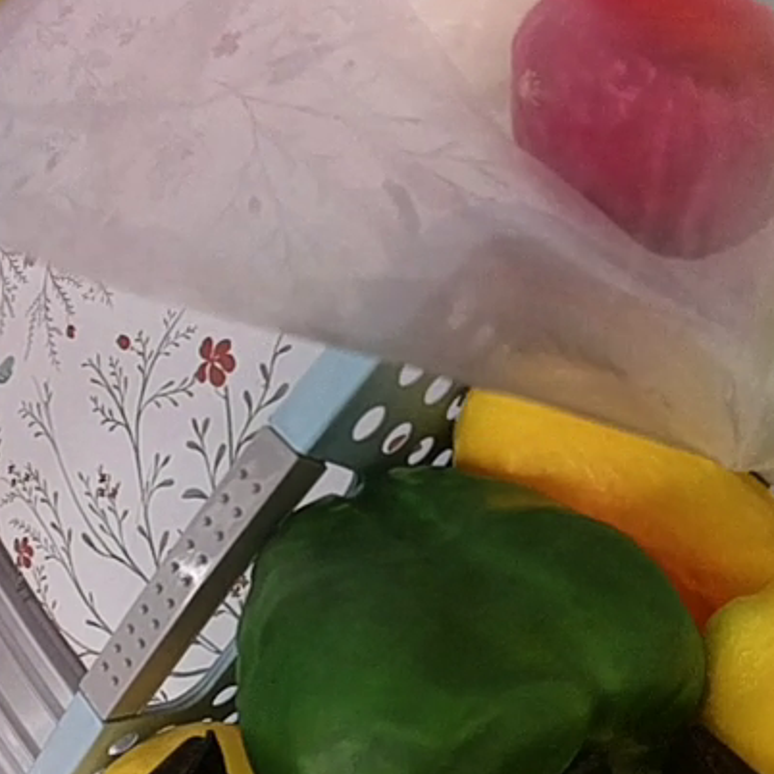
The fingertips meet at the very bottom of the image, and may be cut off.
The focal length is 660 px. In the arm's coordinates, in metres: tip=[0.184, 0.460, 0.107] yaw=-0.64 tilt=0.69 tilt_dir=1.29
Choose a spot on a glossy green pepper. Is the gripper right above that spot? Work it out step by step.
Glossy green pepper: pixel (468, 678)
Going straight down, the gripper lands at: (444, 768)
Offset right in the image ≈ 0.008 m
Offset up in the image ≈ 0.019 m
Image right, in the arm's axes = (cos(yaw), sin(yaw)) = (cos(-0.64), sin(-0.64)) = (0.802, -0.597)
Image up, in the arm's axes = (-sin(yaw), cos(yaw)) = (0.597, 0.802)
Move = offset right × image right + offset up × image up = 0.008 × (0.802, -0.597) + 0.019 × (0.597, 0.802) = (0.018, 0.010) m
Goal = tip + move = (0.184, 0.460) + (0.018, 0.010) = (0.202, 0.470) m
Distance to move = √(0.018² + 0.010²) = 0.021 m
Lined up (within 0.02 m)? 0.021 ≥ 0.02, so no
